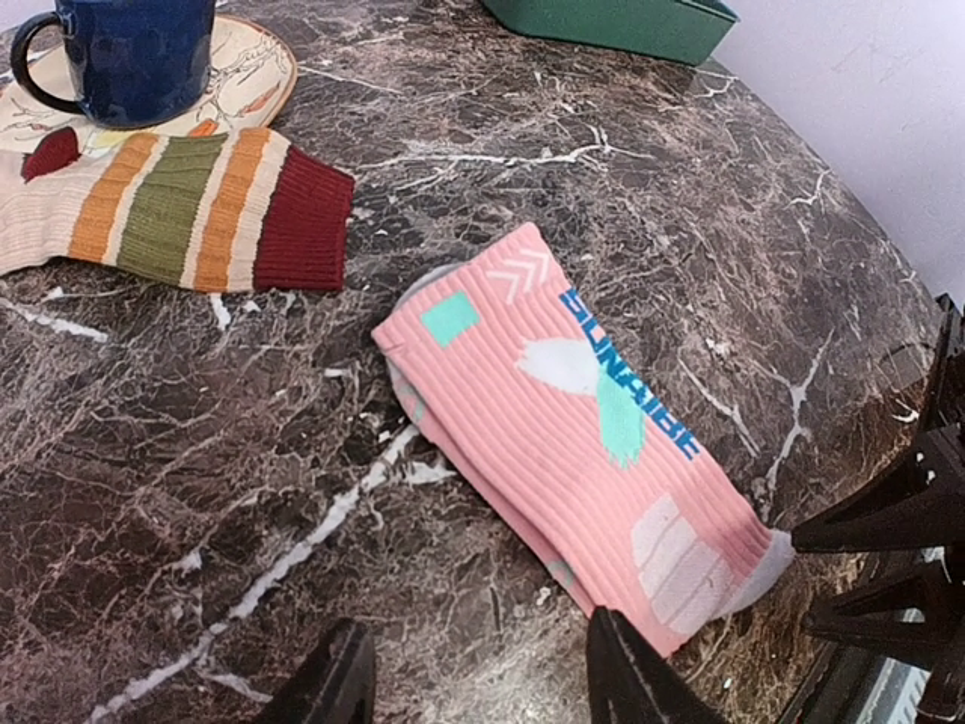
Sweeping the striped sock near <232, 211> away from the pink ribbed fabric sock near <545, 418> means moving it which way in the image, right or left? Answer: left
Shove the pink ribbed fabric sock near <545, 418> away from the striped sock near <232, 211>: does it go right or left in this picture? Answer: right
